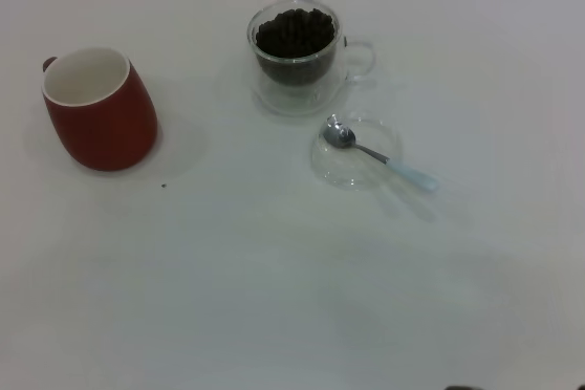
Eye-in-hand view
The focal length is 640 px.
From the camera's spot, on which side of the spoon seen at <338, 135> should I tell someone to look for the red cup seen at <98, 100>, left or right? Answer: left
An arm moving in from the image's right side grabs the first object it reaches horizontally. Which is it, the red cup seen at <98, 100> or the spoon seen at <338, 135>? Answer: the spoon
